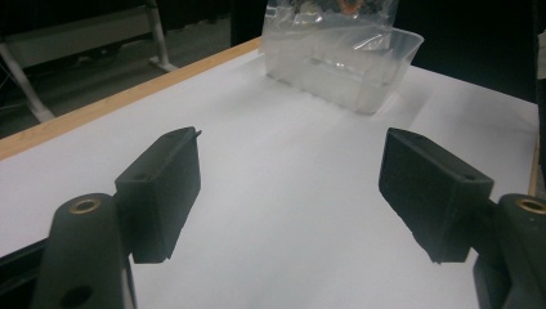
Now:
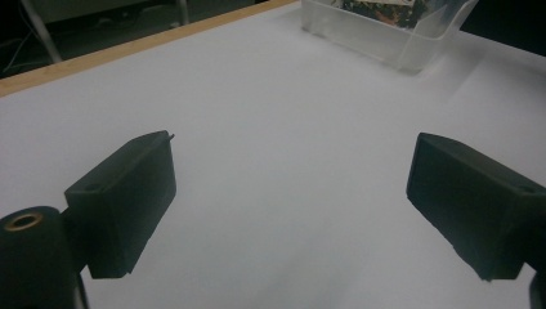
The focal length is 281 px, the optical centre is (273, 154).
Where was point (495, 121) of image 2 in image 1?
hidden
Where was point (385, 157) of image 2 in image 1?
[342, 203]
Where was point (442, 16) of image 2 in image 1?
[389, 59]
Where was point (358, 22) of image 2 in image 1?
[316, 71]
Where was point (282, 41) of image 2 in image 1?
[249, 90]
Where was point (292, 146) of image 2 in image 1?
[257, 199]
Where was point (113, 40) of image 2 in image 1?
[93, 78]
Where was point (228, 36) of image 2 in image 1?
[198, 89]
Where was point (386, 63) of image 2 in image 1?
[345, 106]
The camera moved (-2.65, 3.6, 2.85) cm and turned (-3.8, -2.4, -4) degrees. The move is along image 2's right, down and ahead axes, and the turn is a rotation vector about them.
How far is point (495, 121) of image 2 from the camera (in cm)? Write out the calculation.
In image 1: hidden, so can't triangulate
Estimated depth ≈ 33.8 cm
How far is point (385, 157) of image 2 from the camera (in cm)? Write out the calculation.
In image 1: (342, 203)
Lens distortion: small
Without the rotation = (342, 203) rotated by (3.8, 2.4, 4) degrees = (351, 190)
Disparity in x = 351 - 385 = -34 px
Pixels from centre = 351 - 273 = 78 px
Depth = (focal length * move right - pixels from centre * move ahead) / disparity = (281 * (-2.65) - 78 * 2.85) / (-34) = (-744.65 - 222.3) / (-34) = -966.95 / (-34) = 28.4 cm
